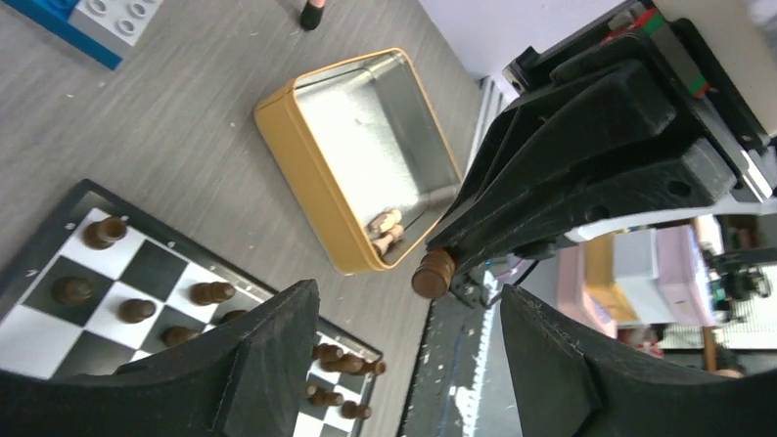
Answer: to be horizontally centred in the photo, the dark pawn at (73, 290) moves right.
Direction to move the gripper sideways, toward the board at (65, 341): left.
